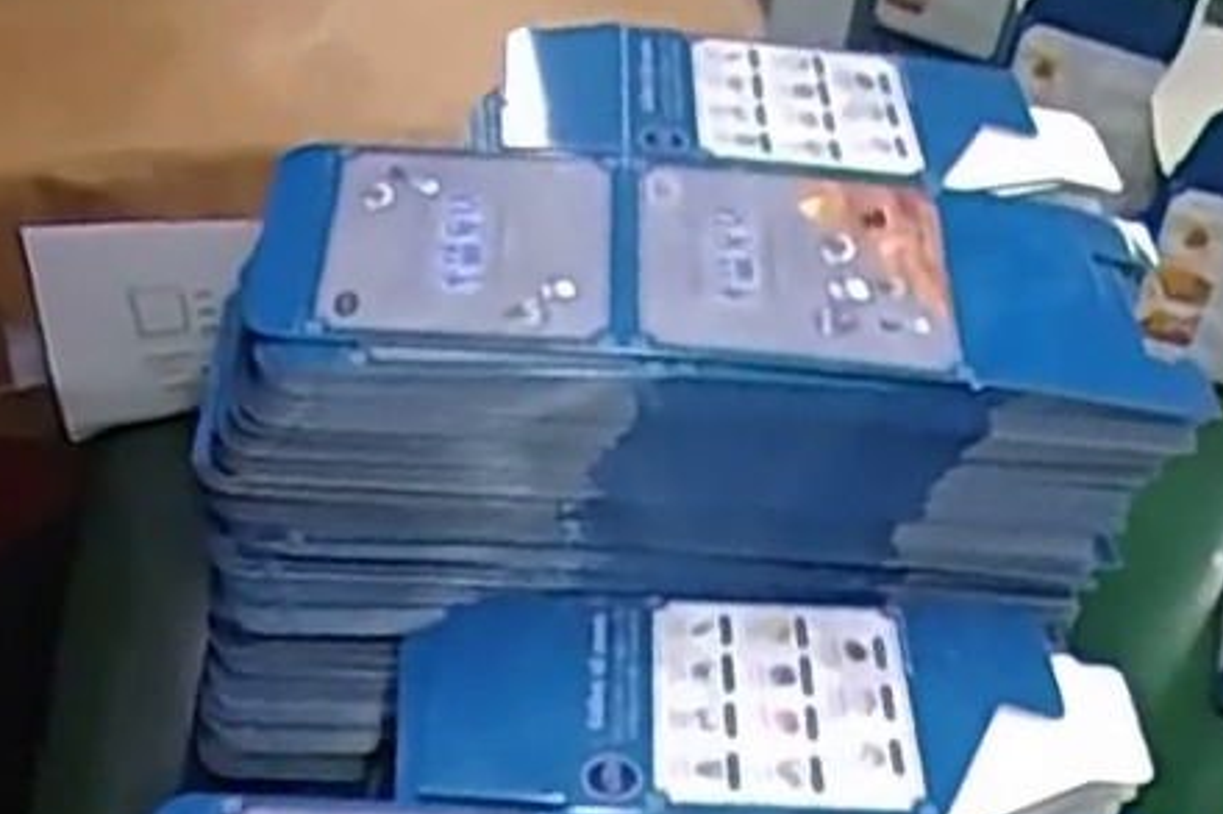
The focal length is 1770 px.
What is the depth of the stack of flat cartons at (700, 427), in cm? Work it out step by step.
Opposite edges: (211, 613), (1214, 395)
Real size ≈ 31.2 cm
Size in the image = √((1214 - 211)² + (613 - 395)²) = 1026 px
Distance from the camera = focal length · real size / size in the image = 1770 · 31.2 / 1026 = 53.8 cm
